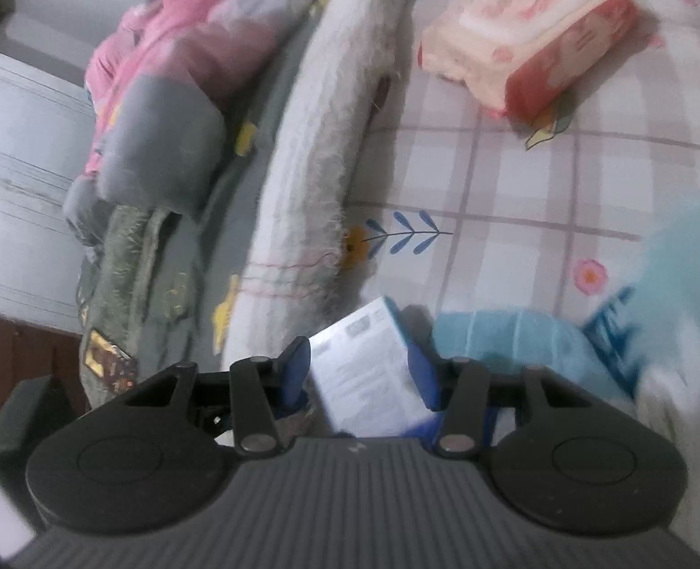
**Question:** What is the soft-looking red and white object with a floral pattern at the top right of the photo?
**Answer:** A plastic-wrapped packet

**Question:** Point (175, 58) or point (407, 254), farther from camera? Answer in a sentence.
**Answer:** Point (175, 58) is more distant.

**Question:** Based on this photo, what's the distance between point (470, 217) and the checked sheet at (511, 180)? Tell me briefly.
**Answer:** Looks like 4.0cm.

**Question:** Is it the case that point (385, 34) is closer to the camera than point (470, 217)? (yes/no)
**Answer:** no

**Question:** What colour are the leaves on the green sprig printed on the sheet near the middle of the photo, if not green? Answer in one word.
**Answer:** Blue

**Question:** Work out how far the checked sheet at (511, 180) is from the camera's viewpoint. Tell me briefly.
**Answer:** Close to 20.4cm.

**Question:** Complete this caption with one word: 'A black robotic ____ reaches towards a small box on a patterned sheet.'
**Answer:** gripper

